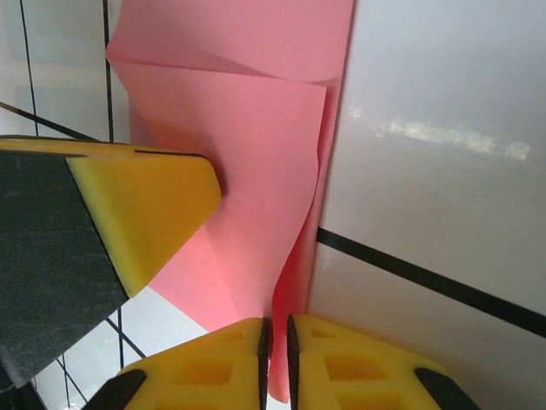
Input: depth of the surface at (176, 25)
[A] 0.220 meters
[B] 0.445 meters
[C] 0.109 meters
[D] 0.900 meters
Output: C
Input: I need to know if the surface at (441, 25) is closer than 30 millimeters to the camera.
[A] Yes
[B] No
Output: B
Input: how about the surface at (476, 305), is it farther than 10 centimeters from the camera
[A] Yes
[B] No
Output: B
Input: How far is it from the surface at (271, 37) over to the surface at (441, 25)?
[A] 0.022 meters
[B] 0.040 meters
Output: B
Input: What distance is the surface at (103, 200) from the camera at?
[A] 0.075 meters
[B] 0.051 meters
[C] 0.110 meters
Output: A
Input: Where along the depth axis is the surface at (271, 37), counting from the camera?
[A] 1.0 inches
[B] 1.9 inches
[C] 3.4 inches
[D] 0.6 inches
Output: C
